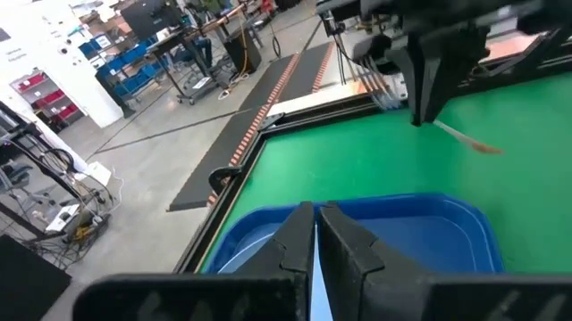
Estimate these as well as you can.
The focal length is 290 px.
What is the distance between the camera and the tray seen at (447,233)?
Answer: Around 32.4 cm.
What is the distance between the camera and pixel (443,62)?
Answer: Around 24.4 cm.
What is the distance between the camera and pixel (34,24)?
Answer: Around 433.0 cm.
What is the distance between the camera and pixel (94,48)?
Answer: Around 486.1 cm.
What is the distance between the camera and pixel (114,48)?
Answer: Around 500.3 cm.
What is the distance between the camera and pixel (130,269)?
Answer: Around 202.5 cm.
